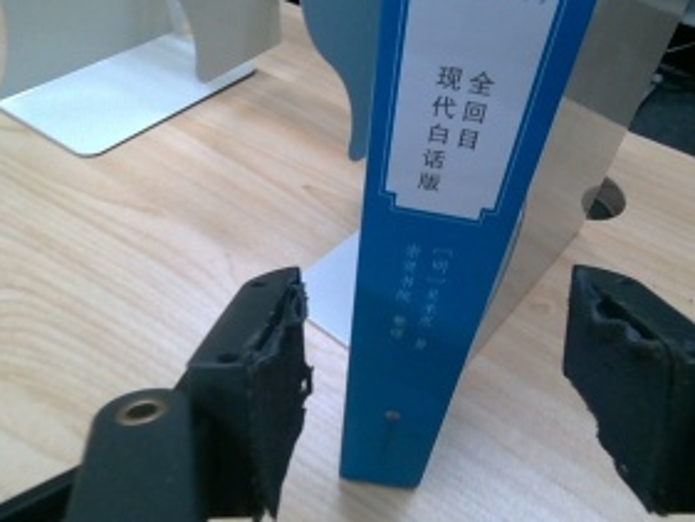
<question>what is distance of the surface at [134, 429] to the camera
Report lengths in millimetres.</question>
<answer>64 millimetres</answer>
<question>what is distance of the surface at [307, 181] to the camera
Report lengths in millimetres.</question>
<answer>294 millimetres</answer>
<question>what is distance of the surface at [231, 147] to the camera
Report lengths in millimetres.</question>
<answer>312 millimetres</answer>
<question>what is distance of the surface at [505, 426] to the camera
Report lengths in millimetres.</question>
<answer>198 millimetres</answer>
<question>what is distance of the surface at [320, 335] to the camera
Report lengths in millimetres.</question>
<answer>224 millimetres</answer>
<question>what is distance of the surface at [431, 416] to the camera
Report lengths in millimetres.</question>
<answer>145 millimetres</answer>
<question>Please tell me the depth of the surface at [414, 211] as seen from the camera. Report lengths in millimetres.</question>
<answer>100 millimetres</answer>
